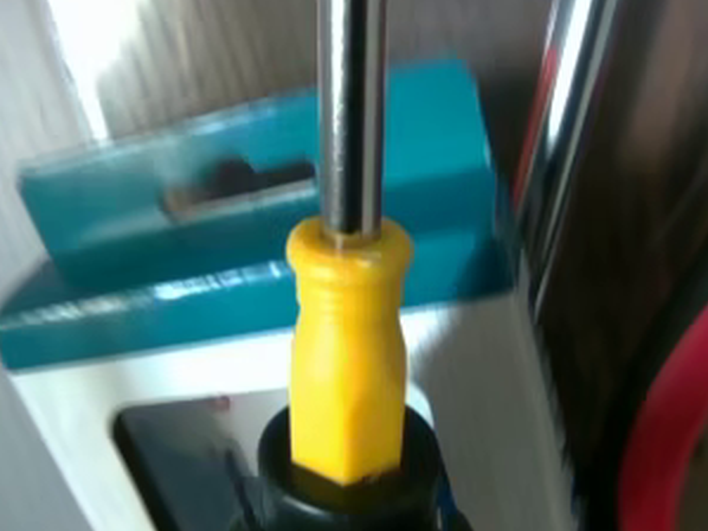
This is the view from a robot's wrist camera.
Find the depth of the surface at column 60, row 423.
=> roughly 117 mm
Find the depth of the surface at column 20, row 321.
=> roughly 111 mm
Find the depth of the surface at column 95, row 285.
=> roughly 109 mm
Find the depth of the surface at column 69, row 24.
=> roughly 144 mm
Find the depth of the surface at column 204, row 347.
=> roughly 104 mm
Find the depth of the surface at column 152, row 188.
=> roughly 114 mm
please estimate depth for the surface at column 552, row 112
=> roughly 130 mm
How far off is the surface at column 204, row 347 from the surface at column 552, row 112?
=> roughly 70 mm
